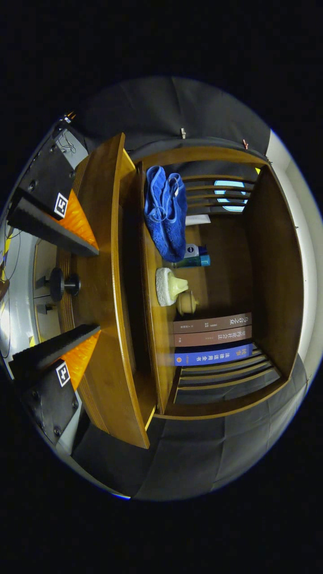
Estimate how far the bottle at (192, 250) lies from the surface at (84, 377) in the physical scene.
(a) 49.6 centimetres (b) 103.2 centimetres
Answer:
(a)
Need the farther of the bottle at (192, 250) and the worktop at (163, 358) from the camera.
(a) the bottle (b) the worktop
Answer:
(a)
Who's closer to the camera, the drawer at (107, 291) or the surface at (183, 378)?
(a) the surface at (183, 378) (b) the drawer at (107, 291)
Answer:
(b)
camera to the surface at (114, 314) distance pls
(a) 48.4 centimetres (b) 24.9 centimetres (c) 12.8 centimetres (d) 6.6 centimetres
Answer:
(c)
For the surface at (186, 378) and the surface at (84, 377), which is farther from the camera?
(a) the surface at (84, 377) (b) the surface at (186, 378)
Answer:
(b)
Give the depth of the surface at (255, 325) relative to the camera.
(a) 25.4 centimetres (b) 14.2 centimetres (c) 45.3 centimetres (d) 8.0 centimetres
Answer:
(c)
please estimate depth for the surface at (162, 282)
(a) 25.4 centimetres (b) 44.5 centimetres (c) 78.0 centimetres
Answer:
(a)
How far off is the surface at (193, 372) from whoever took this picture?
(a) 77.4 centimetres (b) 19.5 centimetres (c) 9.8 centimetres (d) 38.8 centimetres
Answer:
(d)
